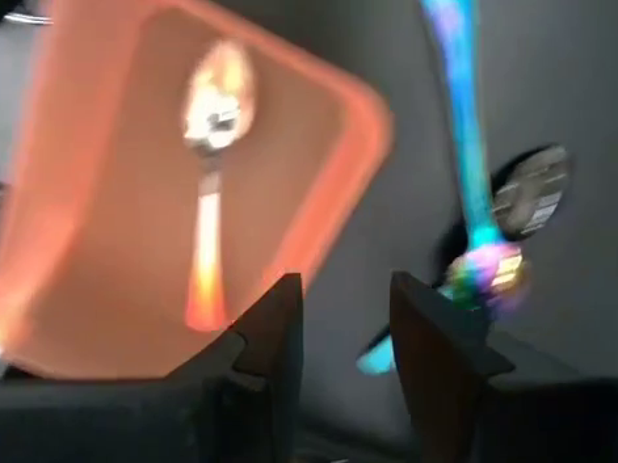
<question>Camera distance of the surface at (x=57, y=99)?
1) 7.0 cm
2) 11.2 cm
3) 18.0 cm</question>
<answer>3)</answer>
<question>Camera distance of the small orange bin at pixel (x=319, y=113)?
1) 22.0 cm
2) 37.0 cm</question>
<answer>1)</answer>
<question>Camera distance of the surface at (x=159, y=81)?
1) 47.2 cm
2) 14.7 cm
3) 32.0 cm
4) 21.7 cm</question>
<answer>4)</answer>
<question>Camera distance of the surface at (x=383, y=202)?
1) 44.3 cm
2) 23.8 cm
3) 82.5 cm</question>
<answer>2)</answer>
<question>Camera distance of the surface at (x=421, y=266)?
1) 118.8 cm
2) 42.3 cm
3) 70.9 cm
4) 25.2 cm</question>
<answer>4)</answer>
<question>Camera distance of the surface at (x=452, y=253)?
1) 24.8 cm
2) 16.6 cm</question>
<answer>1)</answer>
